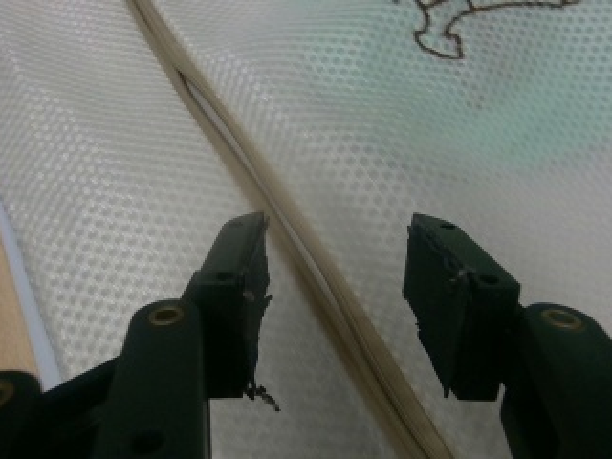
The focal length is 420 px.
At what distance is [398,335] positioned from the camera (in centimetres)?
12.6

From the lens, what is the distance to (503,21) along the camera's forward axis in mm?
160

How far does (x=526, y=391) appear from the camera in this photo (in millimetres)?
64

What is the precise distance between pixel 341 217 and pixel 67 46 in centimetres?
14.9

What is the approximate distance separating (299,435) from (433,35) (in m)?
0.15

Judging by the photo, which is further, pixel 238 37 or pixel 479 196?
pixel 238 37

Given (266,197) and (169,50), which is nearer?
(266,197)

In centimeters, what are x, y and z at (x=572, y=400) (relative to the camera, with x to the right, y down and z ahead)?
(3.2, 2.1, 5.0)

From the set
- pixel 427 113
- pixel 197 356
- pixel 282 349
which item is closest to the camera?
pixel 197 356

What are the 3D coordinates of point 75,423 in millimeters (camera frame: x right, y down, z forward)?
(-35, 29, 61)

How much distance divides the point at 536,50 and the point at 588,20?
2.1 centimetres

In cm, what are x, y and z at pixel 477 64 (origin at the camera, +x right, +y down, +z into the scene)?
(6.6, -6.4, 16.2)

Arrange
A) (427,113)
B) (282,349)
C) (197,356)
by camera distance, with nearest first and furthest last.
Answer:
(197,356) < (282,349) < (427,113)

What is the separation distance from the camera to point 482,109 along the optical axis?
6.41 inches

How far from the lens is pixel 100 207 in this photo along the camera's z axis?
0.15 meters

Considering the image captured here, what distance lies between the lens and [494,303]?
0.227 ft

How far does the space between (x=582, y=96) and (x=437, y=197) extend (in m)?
0.07

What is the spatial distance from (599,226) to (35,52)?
24.0 cm

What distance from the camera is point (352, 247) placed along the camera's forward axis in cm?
14.3

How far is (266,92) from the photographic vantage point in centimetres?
16.5

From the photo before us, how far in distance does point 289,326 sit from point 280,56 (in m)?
0.11

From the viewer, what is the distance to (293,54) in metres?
0.17

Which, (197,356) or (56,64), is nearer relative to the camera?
(197,356)
